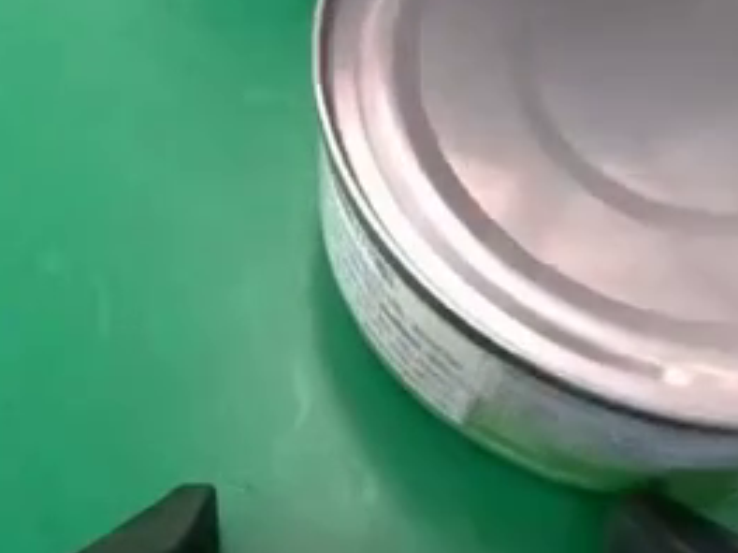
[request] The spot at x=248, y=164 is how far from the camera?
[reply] 13.0 centimeters
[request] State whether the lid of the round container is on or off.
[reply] On
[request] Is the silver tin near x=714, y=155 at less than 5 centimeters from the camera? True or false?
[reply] false
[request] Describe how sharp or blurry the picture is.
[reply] Somewhat blurry
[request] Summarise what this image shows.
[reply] A short round metal tin with a silvery lid and a printed label around its side sits on a green surface, with dark gripper tips at the bottom edge.
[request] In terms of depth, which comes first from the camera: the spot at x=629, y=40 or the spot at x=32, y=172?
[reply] the spot at x=629, y=40
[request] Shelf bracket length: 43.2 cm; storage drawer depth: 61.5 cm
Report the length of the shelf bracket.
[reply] 43.2 cm
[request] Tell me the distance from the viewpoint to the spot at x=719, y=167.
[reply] 8.9 centimeters
